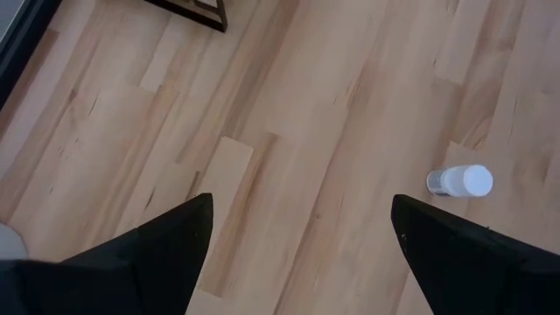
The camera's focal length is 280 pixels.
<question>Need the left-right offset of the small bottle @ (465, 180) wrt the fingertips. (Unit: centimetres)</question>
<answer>Maybe 18.2 cm right.</answer>
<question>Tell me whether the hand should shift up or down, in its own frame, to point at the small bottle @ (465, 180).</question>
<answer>It's down in the gripper's frame.</answer>
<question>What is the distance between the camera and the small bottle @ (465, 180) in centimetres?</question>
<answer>Somewhere near 29.5 cm.</answer>
